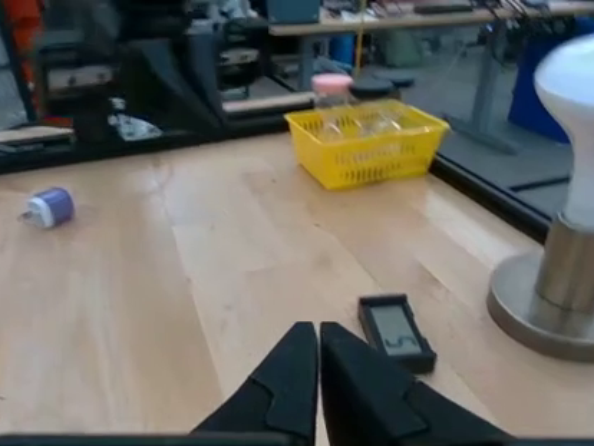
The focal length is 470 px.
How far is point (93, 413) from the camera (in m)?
0.27
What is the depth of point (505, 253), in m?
0.40
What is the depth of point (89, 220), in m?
0.47
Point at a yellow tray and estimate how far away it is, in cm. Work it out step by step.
Pixel: (352, 159)
Endpoints: (296, 153), (444, 133)
Size in the image = √((444 − 296)² + (153 − 133)²) = 149 px
Actual size ≈ 16.2 cm
Distance = focal length × actual size / size in the image = 470 × 16.2 / 149 = 51.1 cm
